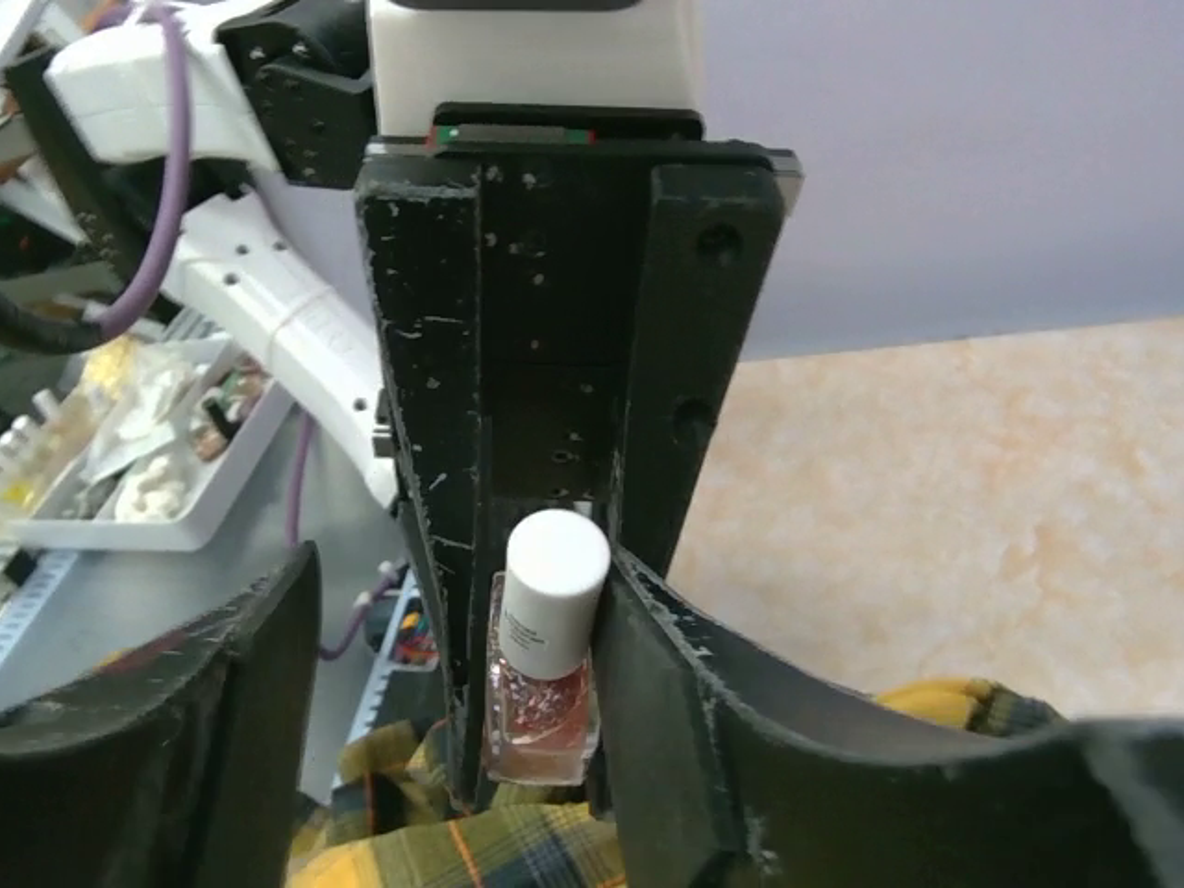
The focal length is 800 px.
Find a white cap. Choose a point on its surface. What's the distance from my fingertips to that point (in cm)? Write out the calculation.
Where the fingertips would meet: at (456, 560), depth ≈ 14.9 cm
White cap: at (555, 554), depth ≈ 12.1 cm
Forward = object depth - fingertip depth = 12.1 - 14.9 = -2.8 cm
Right of the fingertips ≈ 1.6 cm
Down from the fingertips ≈ -0.5 cm
Distance = √(forward² + right² + down²) = √((-2.8)² + 1.6² + (-0.5)²) = 3.3 cm
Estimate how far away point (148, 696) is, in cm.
8.0
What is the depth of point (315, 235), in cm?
72.0
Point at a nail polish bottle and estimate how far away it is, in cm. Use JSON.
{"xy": [539, 713], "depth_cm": 14.2}
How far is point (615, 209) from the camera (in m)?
0.14
